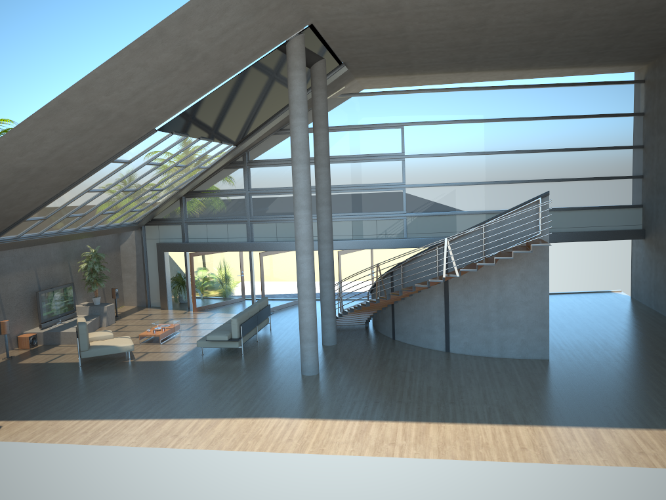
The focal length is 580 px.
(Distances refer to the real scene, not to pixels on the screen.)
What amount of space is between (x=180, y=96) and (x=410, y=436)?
295 inches

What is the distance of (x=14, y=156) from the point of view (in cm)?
976

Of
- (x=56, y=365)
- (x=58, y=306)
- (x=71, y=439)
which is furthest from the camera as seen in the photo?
(x=58, y=306)

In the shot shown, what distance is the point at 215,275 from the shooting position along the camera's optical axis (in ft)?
65.1

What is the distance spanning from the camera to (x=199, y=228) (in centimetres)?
1934

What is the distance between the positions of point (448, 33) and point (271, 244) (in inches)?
336

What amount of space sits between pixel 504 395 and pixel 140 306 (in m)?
14.1

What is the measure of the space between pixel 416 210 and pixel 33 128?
11.3 meters

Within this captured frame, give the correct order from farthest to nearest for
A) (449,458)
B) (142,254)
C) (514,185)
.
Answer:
(142,254)
(514,185)
(449,458)

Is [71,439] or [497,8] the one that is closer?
[71,439]

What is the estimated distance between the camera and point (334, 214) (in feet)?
59.5

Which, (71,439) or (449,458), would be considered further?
(71,439)

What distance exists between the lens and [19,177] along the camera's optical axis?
10.7 meters

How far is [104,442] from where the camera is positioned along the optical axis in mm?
9256

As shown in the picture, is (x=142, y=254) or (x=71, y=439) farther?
(x=142, y=254)

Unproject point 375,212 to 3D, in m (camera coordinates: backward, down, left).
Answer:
(-17.93, -1.16, -1.32)

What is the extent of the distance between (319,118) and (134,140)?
4.26 m

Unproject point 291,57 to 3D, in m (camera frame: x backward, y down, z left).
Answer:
(-11.52, -3.81, 0.83)

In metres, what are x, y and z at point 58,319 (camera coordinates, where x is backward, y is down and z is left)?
(-16.56, 1.97, 7.80)

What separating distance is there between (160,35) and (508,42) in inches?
338

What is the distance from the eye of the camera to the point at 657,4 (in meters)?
11.1

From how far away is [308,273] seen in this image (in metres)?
12.0

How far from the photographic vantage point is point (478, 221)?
700 inches
